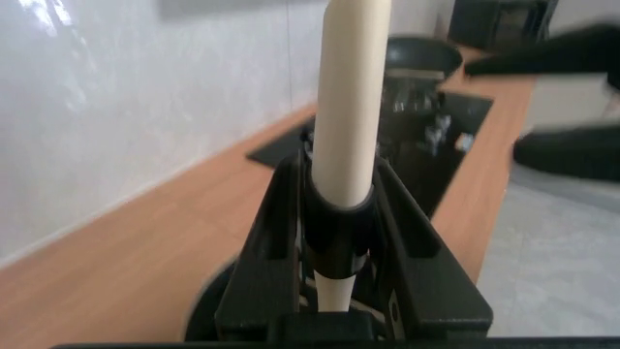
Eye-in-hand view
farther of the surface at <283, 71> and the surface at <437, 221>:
The surface at <283, 71>.
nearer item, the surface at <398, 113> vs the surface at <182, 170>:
The surface at <182, 170>.
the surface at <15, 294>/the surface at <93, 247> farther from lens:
The surface at <93, 247>.
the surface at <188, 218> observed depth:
55.5 cm.
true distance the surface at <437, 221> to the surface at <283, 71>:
51.1 cm.
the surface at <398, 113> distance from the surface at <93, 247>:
70.5 cm.
